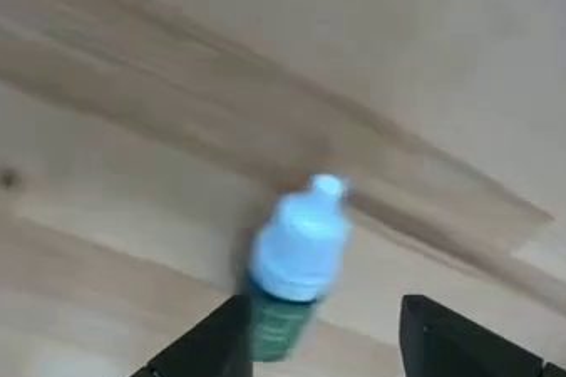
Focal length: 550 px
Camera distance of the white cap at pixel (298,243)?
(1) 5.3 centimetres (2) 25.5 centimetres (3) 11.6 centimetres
3
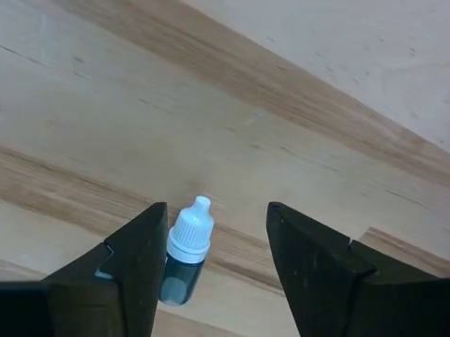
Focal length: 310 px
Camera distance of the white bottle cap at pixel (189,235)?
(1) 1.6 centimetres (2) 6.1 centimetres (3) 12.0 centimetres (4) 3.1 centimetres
3
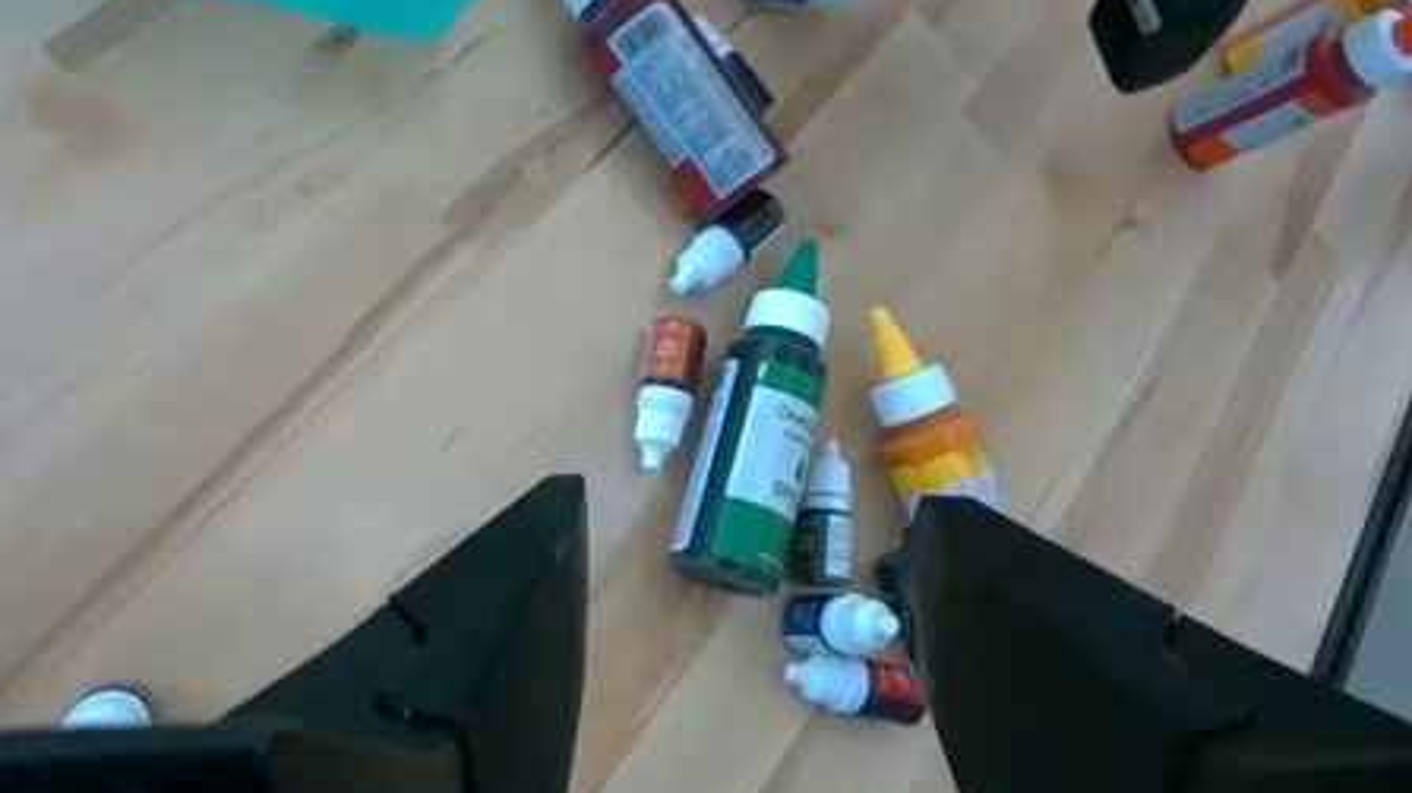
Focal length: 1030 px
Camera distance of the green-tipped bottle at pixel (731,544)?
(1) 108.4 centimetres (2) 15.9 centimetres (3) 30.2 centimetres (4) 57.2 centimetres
3
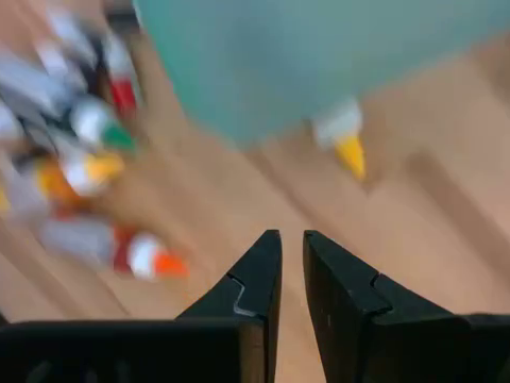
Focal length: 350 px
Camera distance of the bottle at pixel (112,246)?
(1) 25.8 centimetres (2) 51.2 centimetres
1
